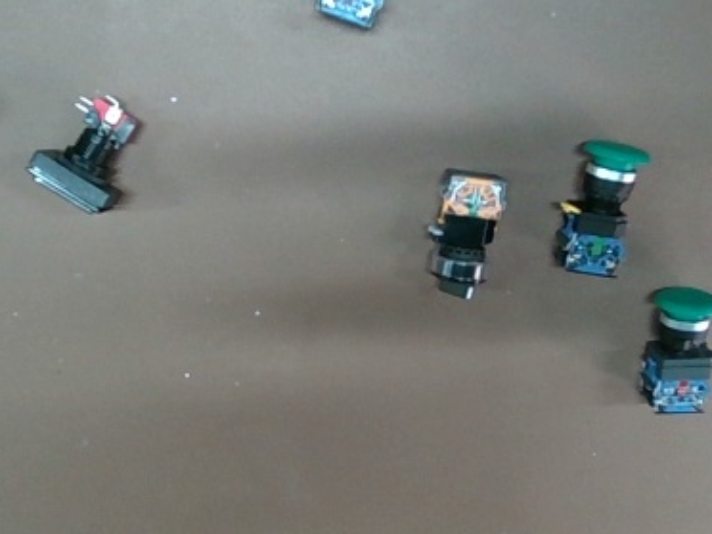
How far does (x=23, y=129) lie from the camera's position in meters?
0.456

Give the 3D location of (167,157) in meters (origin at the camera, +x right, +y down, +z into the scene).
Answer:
(-0.118, -0.068, 0.462)

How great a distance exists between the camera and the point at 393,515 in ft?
1.769

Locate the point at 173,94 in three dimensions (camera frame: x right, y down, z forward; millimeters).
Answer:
(-112, -105, 452)

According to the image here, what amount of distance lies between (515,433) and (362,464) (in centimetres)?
11.0

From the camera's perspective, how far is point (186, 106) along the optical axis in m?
0.454

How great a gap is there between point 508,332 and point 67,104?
0.317m

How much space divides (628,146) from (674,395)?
164 millimetres

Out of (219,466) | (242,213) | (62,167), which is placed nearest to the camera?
(62,167)

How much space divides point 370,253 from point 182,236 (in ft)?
0.400

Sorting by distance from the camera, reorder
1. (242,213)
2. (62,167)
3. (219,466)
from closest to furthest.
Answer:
1. (62,167)
2. (242,213)
3. (219,466)

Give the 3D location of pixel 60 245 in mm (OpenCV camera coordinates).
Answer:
(-193, -14, 478)

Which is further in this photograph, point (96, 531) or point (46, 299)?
point (96, 531)

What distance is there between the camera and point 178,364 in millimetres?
503

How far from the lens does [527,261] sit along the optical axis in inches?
19.08

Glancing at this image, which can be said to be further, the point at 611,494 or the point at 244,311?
the point at 611,494

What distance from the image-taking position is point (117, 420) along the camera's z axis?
51.4 cm

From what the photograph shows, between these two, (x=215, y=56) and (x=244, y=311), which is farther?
(x=244, y=311)

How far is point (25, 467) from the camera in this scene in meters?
0.525

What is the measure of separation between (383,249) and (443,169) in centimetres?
6.3

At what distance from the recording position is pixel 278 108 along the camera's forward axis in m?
0.455

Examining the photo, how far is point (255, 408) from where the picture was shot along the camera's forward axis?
51.3cm

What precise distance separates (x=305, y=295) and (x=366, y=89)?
5.43 inches
